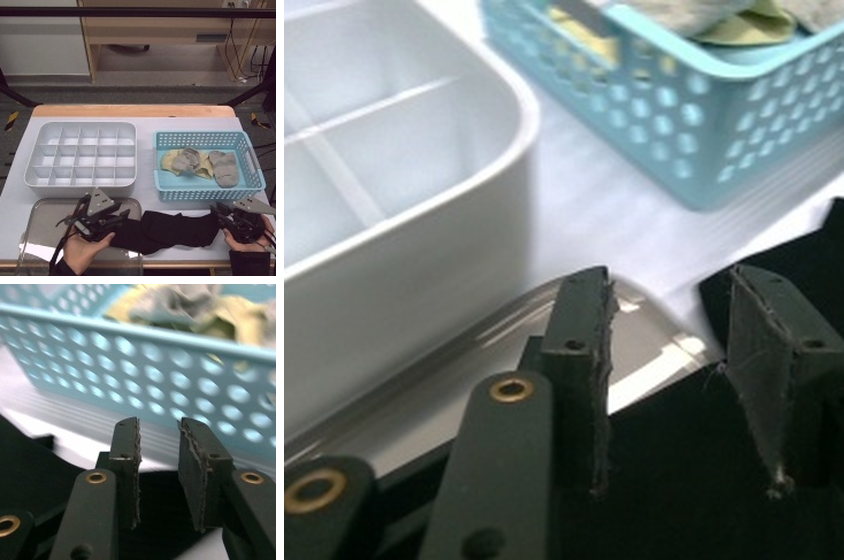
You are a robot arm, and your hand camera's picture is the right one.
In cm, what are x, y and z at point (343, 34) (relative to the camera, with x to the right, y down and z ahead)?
(-10.4, -11.7, 25.1)

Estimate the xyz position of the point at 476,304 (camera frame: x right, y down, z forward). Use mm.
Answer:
(-32, 9, 195)

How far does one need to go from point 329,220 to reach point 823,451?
0.204 metres

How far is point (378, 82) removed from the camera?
0.907 feet

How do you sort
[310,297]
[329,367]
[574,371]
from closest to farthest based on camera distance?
[574,371] → [310,297] → [329,367]

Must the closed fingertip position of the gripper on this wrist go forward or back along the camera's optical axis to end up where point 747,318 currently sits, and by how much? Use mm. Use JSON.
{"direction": "back", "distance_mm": 19}

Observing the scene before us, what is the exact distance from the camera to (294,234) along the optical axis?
0.700 feet

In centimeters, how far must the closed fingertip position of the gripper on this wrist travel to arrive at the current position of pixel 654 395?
8.4

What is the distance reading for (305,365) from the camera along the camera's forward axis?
0.157 m

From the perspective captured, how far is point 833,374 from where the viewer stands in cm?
7.0

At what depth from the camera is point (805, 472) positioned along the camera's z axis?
7.5 cm

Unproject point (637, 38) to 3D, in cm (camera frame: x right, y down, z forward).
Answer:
(3.0, -9.6, 19.9)

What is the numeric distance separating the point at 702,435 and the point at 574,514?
0.052 meters

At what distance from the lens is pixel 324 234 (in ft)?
0.725

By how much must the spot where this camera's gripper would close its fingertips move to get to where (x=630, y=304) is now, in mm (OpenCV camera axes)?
(6, 3, 100)

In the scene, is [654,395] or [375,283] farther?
[654,395]

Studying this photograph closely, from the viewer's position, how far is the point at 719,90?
7.18 inches

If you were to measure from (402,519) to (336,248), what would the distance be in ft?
0.282

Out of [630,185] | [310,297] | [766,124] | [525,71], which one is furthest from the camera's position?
[525,71]

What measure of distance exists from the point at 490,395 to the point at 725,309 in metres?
0.158

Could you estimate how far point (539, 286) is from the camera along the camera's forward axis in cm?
21.6

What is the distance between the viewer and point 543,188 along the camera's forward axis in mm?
254

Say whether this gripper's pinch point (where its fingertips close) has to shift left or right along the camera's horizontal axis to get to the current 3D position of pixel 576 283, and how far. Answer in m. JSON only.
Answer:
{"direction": "left", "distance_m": 0.019}

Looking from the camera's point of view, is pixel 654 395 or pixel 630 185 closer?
pixel 654 395

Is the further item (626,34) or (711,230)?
(711,230)

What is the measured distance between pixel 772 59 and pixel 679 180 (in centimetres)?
7.1

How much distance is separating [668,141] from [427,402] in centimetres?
14.9
